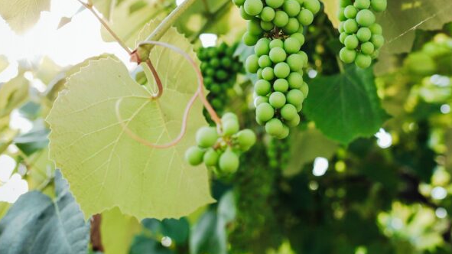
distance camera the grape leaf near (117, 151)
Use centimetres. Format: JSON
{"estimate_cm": 46.8}
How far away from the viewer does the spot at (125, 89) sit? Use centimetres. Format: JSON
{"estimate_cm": 45.9}
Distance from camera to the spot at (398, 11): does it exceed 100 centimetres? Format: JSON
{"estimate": false}
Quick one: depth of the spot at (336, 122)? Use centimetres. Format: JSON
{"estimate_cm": 63.6}
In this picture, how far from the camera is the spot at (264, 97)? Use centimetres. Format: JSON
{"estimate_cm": 36.9}
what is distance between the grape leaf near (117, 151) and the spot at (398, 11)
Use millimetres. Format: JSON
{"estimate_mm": 290}
